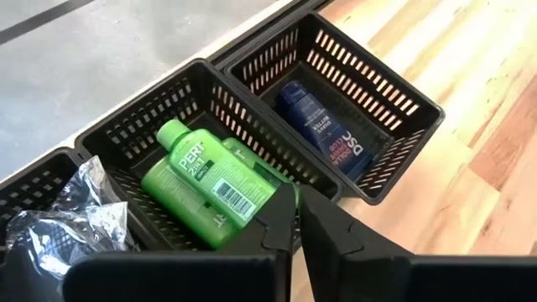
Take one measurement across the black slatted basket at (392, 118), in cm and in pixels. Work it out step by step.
True size ~ 15.5 cm
Edges: (258, 43), (411, 162)
Size in pixels = sqrt((411 - 258)**2 + (162 - 43)**2) = 194 px
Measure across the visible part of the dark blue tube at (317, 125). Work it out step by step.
True size ~ 10.3 cm
Edges: (281, 91), (363, 168)
Size in pixels = sqrt((363 - 281)**2 + (168 - 91)**2) = 112 px
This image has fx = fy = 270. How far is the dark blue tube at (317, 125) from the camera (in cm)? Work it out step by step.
Distance from the camera = focal length * true size / size in pixels = 270 * 10.3 / 112 = 24.8 cm
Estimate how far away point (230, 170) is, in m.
0.189
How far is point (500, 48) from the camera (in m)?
0.345
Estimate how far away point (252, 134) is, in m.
0.226
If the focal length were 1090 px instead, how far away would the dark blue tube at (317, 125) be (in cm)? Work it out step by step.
Distance from the camera = focal length * true size / size in pixels = 1090 * 10.3 / 112 = 100.2 cm
